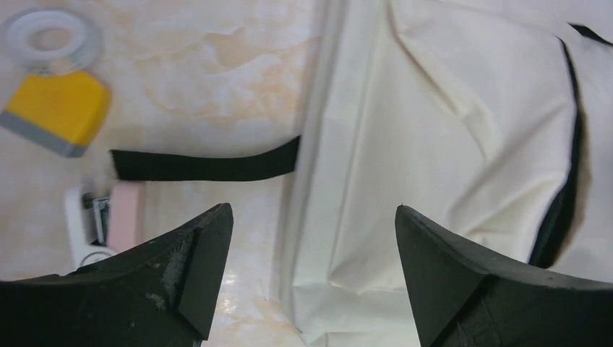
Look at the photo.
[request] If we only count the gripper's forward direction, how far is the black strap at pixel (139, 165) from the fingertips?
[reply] 6.4 cm.
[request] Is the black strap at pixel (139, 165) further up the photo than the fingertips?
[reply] Yes.
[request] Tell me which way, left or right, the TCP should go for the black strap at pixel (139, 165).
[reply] The answer is left.
